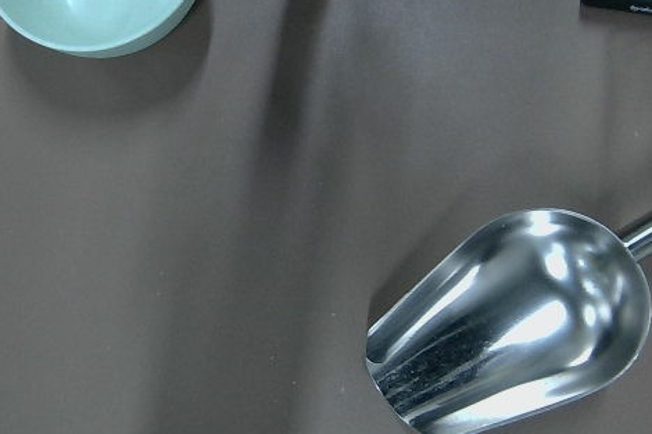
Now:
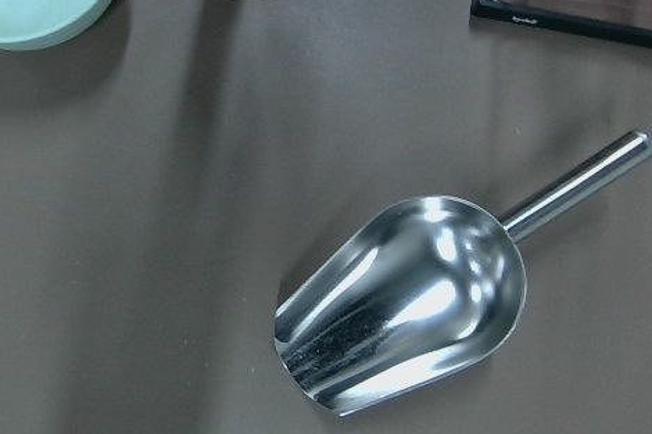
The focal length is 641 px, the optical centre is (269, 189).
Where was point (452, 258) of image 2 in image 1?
[563, 276]
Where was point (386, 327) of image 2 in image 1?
[488, 350]
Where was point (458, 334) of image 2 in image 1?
[570, 361]
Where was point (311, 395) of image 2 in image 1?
[406, 420]
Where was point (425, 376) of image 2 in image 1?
[532, 405]
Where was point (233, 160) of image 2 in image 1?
[320, 167]
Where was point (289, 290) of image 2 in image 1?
[383, 307]
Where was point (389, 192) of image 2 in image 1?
[489, 201]
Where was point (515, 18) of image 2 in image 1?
[633, 7]
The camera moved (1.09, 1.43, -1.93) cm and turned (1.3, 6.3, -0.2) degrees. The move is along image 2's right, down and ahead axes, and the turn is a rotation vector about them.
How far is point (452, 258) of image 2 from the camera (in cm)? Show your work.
In image 1: (563, 276)
Lens distortion: small
Corrected for the turn = (563, 276) rotated by (-1.3, -6.3, 0.2) degrees = (482, 288)
Parallax in x = 482 - 452 = 30 px
Pixels from centre = 482 - 269 = 213 px
Depth = (focal length * move right - pixels from centre * move ahead) / parallax = (641 * 1.09 - 213 * (-1.93)) / 30 = (698.69 - (-411.09)) / 30 = 1109.78 / 30 = 37.0 cm
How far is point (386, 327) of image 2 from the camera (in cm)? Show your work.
In image 1: (488, 350)
Lens distortion: small
Corrected for the turn = (488, 350) rotated by (-1.3, -6.3, 0.2) degrees = (412, 361)
Parallax in y = 361 - 327 = 34 px
Pixels from centre = 361 - 189 = 172 px
Depth = (focal length * move down - pixels from centre * move ahead) / parallax = (641 * 1.43 - 172 * (-1.93)) / 34 = (916.63 - (-331.96)) / 34 = 1248.59 / 34 = 36.7 cm
